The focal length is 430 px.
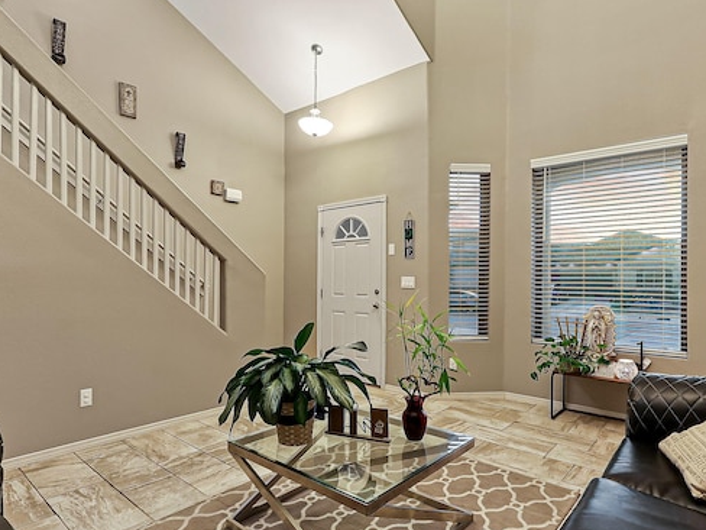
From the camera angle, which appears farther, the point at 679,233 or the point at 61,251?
the point at 679,233

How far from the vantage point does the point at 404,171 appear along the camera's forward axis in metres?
4.62

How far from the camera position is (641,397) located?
6.97 ft

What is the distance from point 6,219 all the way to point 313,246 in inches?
130

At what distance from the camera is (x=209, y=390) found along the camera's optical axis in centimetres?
366

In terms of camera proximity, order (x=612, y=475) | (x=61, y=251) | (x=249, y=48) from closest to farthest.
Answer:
(x=612, y=475), (x=61, y=251), (x=249, y=48)

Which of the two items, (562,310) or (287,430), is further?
(562,310)

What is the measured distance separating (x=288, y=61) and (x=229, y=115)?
94cm

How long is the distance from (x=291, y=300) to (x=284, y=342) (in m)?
0.57

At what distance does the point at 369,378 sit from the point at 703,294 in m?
3.01

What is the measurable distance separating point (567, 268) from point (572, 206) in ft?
1.91

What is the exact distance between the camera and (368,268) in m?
4.90

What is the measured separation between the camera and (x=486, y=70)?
4.45m

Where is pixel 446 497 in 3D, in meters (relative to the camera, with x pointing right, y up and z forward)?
(0.52, -1.29, 2.37)

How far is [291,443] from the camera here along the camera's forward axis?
1971 mm

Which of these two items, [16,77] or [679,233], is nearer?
[16,77]

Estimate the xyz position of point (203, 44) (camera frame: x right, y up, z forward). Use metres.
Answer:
(-1.72, 2.52, 4.98)

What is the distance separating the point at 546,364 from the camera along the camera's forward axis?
12.4ft

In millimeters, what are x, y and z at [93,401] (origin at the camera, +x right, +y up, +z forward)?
(-1835, -966, 2960)

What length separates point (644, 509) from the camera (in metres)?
1.50

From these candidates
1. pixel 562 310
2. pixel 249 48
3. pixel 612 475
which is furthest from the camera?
pixel 249 48

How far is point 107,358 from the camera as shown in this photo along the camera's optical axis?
9.95 ft

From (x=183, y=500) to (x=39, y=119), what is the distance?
334 centimetres
